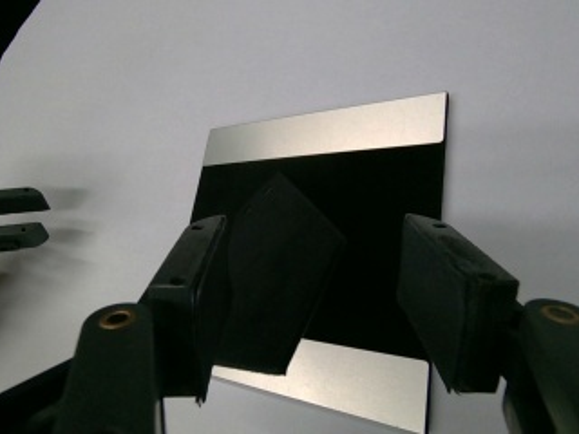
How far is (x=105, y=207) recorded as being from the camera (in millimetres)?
318

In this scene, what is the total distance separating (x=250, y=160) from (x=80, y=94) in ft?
0.838

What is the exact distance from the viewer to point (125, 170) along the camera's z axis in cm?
31.9

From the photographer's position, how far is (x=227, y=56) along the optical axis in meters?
0.297

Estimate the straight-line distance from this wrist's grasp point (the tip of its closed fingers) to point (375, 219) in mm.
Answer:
92

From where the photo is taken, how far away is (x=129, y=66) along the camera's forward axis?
1.207 ft

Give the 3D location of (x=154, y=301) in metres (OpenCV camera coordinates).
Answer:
(-0.024, 0.015, 0.071)

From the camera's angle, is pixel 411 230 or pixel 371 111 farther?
pixel 371 111

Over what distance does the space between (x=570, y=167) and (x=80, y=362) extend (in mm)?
186

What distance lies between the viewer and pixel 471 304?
2.78 inches

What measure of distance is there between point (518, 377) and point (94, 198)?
0.335 meters

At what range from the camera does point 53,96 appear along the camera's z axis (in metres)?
0.425

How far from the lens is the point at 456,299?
0.074 meters

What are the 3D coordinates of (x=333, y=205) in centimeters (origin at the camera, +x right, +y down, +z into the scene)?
(2.4, -0.6, 21.1)

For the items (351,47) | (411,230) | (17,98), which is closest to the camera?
(411,230)

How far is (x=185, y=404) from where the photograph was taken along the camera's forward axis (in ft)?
0.728

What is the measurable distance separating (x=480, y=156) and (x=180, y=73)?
24.4 cm

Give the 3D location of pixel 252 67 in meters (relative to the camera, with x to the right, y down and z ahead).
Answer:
(-0.026, -0.107, 0.279)

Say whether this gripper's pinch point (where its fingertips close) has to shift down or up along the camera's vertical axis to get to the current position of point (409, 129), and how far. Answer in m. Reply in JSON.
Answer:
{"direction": "up", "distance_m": 0.051}

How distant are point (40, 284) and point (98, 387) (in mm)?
335

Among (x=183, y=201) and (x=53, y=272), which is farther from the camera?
(x=53, y=272)

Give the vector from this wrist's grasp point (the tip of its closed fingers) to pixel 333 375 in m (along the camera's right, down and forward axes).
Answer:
(0.014, 0.068, 0.072)

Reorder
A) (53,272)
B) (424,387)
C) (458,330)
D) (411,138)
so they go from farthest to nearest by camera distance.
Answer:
1. (53,272)
2. (411,138)
3. (424,387)
4. (458,330)

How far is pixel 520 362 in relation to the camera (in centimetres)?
6.6

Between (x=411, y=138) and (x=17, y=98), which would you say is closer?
(x=411, y=138)

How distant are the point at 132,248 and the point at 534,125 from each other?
25.6cm

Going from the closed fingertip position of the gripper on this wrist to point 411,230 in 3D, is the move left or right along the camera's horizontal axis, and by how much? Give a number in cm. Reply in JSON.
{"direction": "right", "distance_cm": 2.3}
